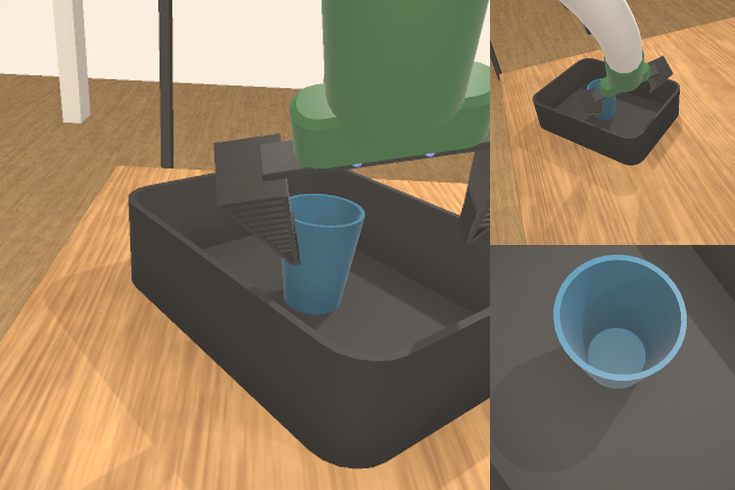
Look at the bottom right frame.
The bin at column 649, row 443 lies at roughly 253 mm from the camera.
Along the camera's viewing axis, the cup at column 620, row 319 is 255 mm out.
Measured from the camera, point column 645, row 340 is 256 mm away.
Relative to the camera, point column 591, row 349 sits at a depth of 263 mm.
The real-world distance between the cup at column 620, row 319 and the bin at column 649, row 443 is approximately 88 mm.
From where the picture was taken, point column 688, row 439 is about 254 mm away.
